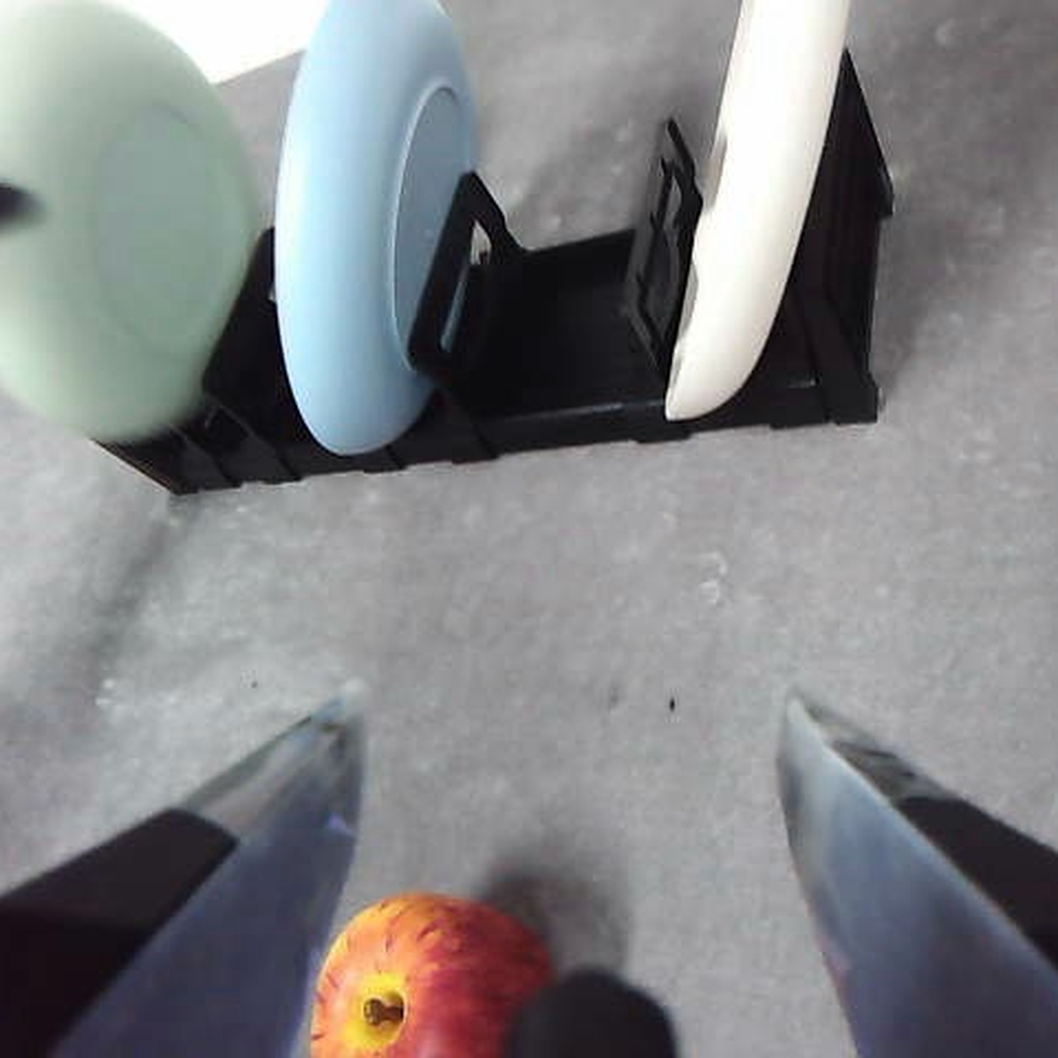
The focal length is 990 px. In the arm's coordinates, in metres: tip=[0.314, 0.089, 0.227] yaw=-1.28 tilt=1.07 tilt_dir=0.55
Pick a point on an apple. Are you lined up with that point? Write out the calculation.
Apple: pixel (419, 984)
Spot straight below the gripper: (881, 1017)
Error right in the image ~ -0.120 m
Error up in the image ~ 0.008 m
Image right, in the arm's axes = (cos(yaw), sin(yaw)) = (cos(-1.28), sin(-1.28)) = (0.287, -0.958)
Image up, in the arm's axes = (-sin(yaw), cos(yaw)) = (0.958, 0.287)
Move = error right * image right + error up * image up = -0.120 * (0.287, -0.958) + 0.008 * (0.958, 0.287) = (-0.027, 0.117) m
Goal = tip + move = (0.314, 0.089) + (-0.027, 0.117) = (0.287, 0.206) m
Length of the move = sqrt((-0.027)**2 + 0.117**2) = 0.120 m
Lined up (within 0.02 m)? 0.120 >= 0.02, so no
